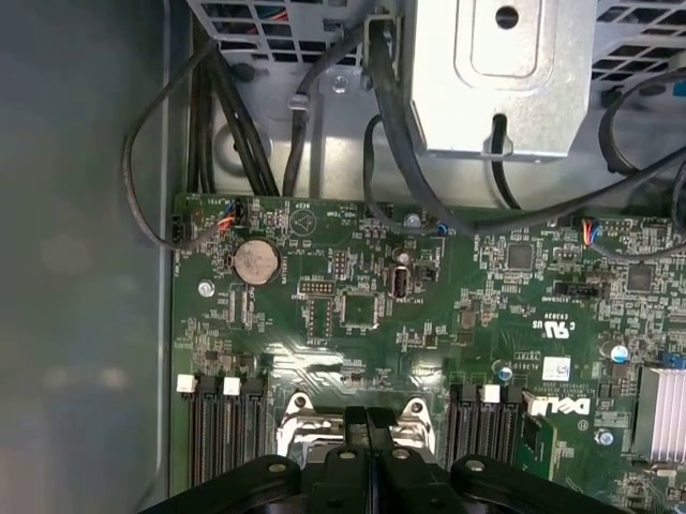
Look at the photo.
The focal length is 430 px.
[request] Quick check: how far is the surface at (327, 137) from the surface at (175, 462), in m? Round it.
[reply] 0.18m
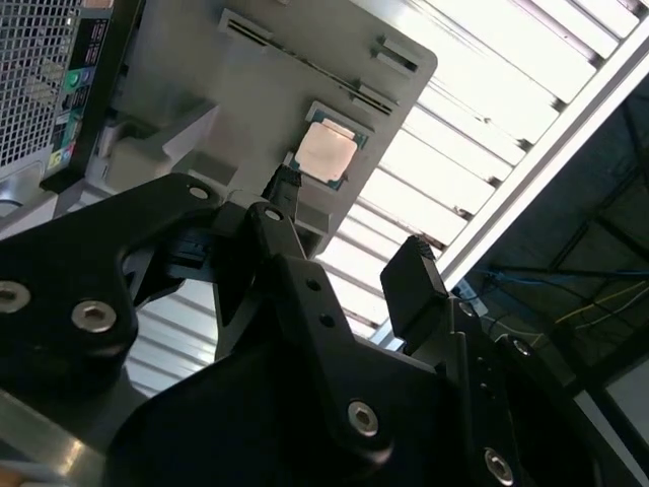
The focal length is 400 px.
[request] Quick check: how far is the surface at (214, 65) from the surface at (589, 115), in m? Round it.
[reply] 0.31m
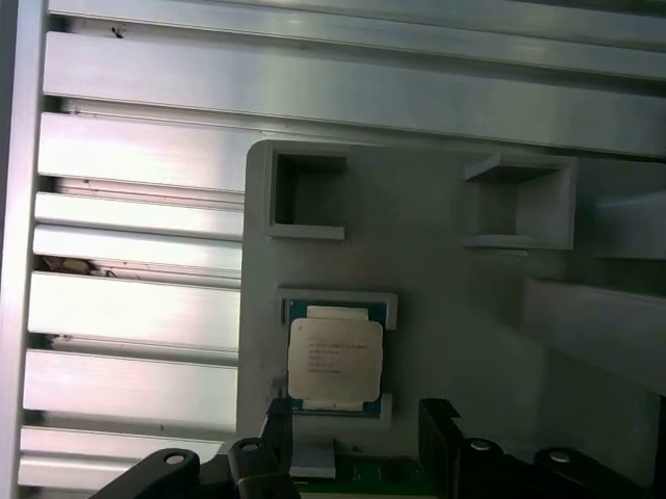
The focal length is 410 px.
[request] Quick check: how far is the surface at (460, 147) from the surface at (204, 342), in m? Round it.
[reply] 0.16m
